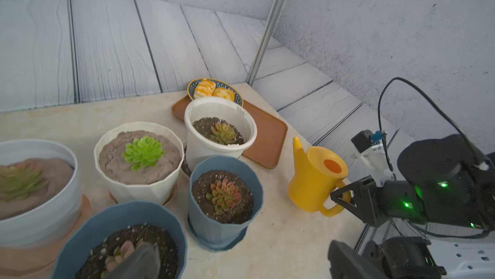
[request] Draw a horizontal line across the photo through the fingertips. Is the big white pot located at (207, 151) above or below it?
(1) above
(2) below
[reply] (1)
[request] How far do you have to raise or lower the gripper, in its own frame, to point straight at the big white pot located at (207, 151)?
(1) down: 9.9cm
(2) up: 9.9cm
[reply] (1)
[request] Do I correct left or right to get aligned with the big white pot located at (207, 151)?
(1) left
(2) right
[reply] (1)
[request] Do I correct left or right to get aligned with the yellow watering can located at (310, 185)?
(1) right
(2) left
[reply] (1)
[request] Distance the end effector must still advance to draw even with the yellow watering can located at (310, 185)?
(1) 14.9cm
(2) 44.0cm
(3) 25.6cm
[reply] (3)
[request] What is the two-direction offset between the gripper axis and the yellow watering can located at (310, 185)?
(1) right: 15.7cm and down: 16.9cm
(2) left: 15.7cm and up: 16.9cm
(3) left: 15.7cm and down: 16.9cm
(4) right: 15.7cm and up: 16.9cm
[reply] (1)
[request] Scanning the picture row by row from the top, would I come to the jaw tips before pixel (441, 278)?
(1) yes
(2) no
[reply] (1)
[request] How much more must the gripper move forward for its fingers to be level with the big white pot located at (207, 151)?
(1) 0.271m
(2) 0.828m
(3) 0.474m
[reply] (1)
